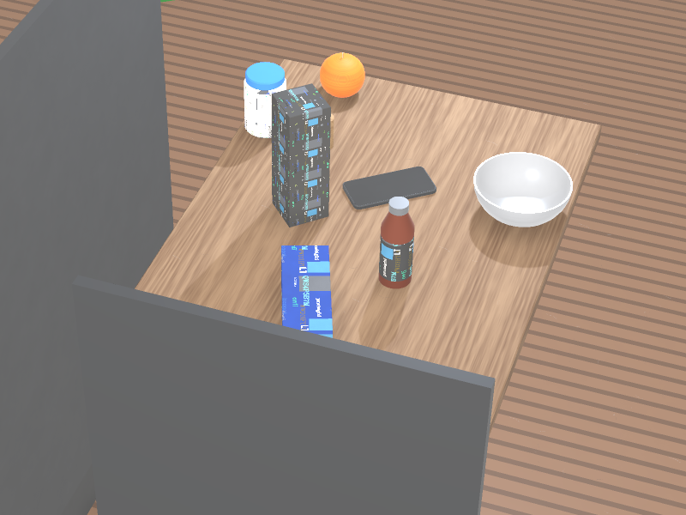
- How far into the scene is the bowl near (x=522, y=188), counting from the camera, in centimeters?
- about 275 cm
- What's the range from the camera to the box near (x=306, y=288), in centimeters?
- about 245 cm
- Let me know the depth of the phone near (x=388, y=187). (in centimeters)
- about 275 cm
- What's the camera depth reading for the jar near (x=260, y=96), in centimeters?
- about 279 cm
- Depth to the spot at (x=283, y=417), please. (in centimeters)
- about 238 cm
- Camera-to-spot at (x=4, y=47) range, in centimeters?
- about 253 cm
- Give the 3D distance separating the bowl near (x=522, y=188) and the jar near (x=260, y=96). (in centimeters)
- about 46 cm
